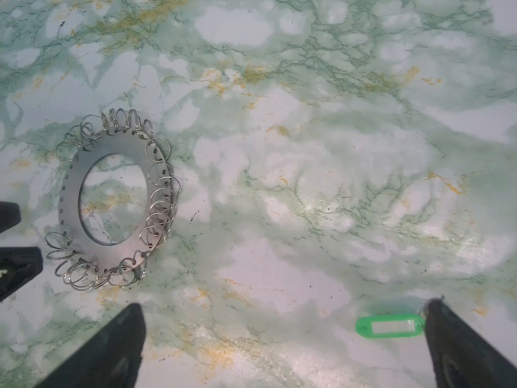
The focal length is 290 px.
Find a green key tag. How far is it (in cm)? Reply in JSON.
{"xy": [389, 325], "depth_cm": 20.6}
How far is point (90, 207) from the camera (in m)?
0.290
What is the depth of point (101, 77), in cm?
31.3
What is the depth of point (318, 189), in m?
0.240
